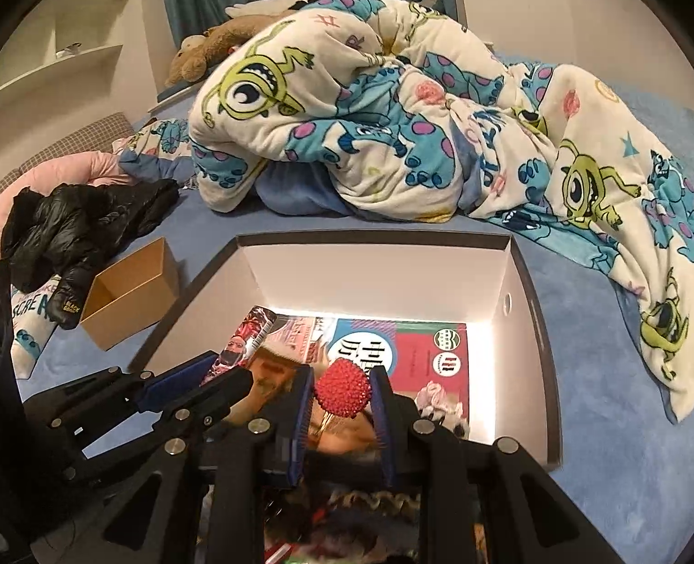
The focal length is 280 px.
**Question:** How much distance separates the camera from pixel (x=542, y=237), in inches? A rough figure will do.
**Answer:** That's 16 inches.

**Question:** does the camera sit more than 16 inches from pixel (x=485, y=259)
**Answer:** No

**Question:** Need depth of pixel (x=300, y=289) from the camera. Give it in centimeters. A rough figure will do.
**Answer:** Estimated at 34 centimeters.

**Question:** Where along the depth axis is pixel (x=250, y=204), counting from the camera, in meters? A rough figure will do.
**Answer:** 0.74 meters.

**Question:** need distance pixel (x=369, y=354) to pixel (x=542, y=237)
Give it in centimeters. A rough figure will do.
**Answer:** ~38 centimeters

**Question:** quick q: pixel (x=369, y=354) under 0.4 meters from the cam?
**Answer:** Yes

